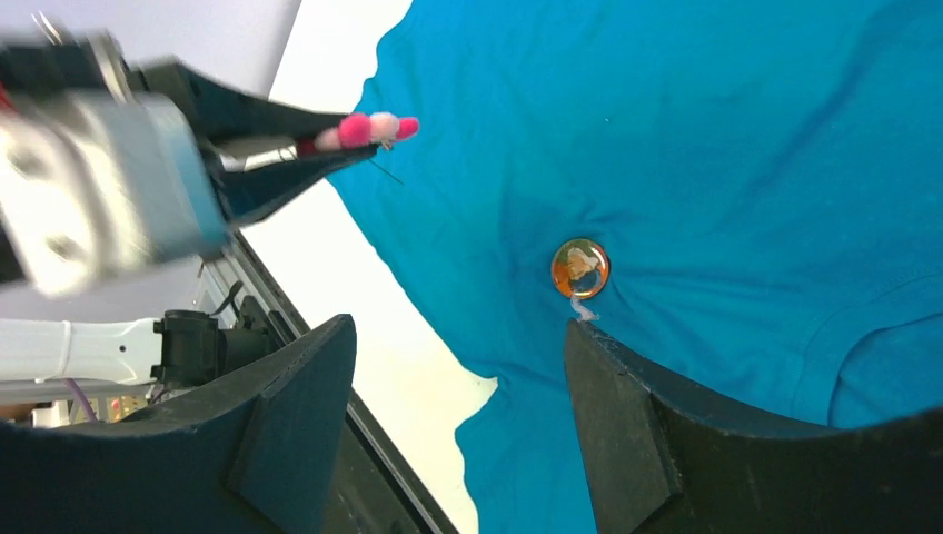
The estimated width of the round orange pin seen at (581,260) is 1.7 in.
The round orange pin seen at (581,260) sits 13.5 in from the camera.
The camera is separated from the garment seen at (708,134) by 11.8 in.
